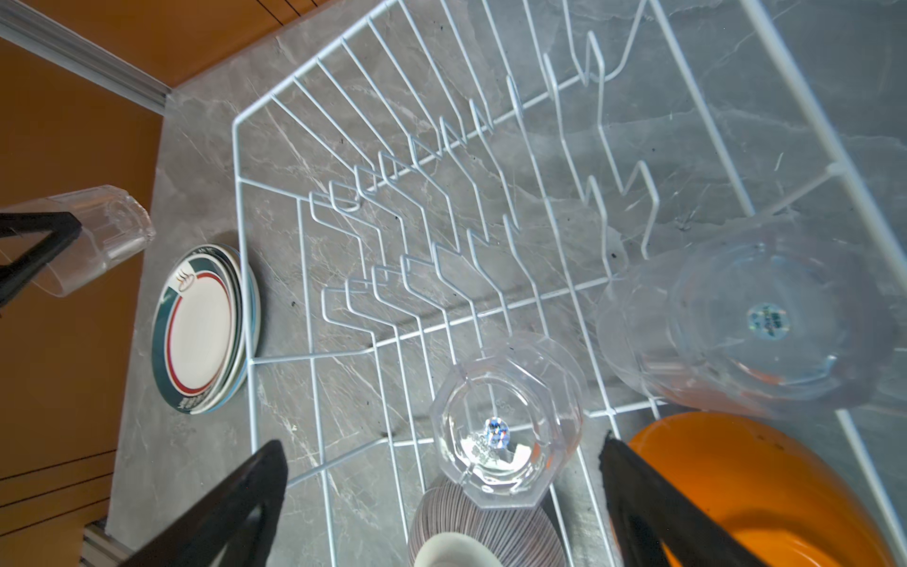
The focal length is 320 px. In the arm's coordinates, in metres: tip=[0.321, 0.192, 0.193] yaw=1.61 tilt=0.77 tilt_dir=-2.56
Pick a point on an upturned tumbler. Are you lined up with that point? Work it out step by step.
Upturned tumbler: pixel (505, 422)
Going straight down, the gripper lands at: (499, 411)
Error right in the picture ≈ 0.003 m
Error up in the picture ≈ -0.004 m
Picture right, in the arm's axes = (cos(yaw), sin(yaw)) = (cos(1.61), sin(1.61)) = (-0.039, 0.999)
Picture up, in the arm's axes = (-sin(yaw), cos(yaw)) = (-0.999, -0.039)
Move = error right · picture right + error up · picture up = 0.003 · (-0.039, 0.999) + (-0.004) · (-0.999, -0.039) = (0.004, 0.003) m
Target = tip + move = (0.321, 0.192) + (0.004, 0.003) = (0.325, 0.195) m
Distance to move = √(0.004² + 0.003²) = 0.005 m
Lined up (within 0.02 m)? 0.005 < 0.02, so yes
